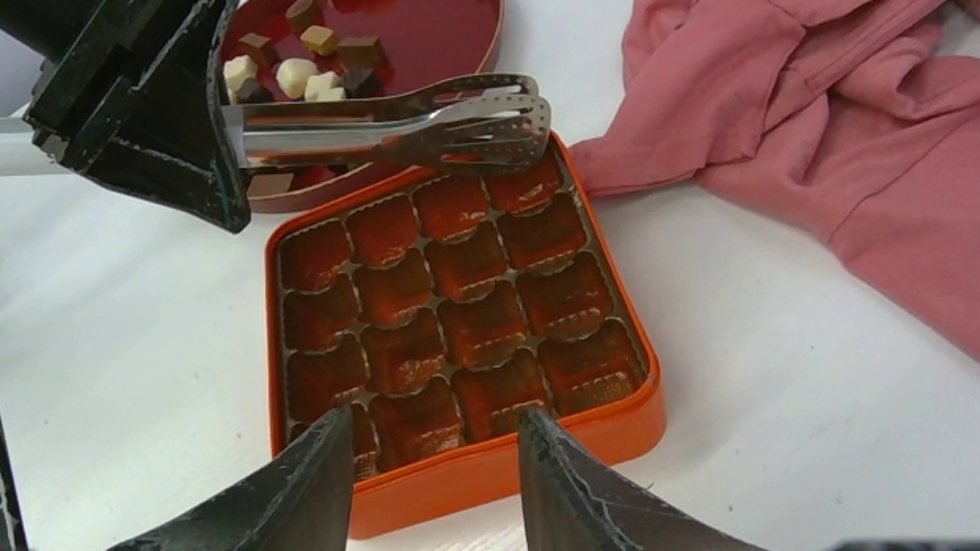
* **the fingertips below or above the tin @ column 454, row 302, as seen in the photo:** below
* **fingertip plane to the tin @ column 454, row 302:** 16.1 cm
